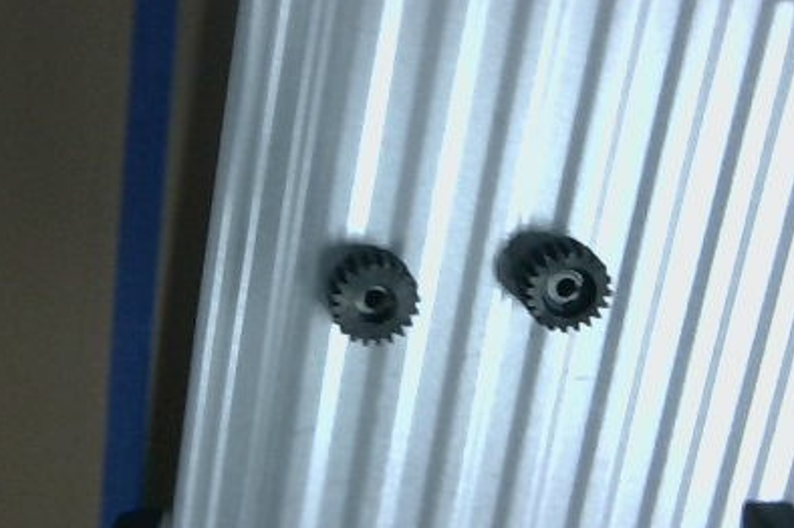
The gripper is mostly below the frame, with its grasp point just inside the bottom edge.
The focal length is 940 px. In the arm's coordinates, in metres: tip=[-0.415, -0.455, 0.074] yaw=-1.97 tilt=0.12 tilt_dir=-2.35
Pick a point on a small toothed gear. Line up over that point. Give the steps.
Small toothed gear: pixel (369, 281)
Where the gripper would land: (393, 368)
Error right in the picture ≈ -0.007 m
Error up in the picture ≈ 0.027 m
Picture right, in the arm's axes = (cos(yaw), sin(yaw)) = (cos(-1.97), sin(-1.97)) = (-0.389, -0.921)
Picture up, in the arm's axes = (-sin(yaw), cos(yaw)) = (0.921, -0.389)
Move = error right × picture right + error up × picture up = -0.007 × (-0.389, -0.921) + 0.027 × (0.921, -0.389) = (0.028, -0.004) m
Target = tip + move = (-0.415, -0.455) + (0.028, -0.004) = (-0.387, -0.459) m
Length of the move = √(0.028² + (-0.004)²) = 0.028 m
Lined up to begin with (within 0.02 m)? 0.028 ≥ 0.02, so no
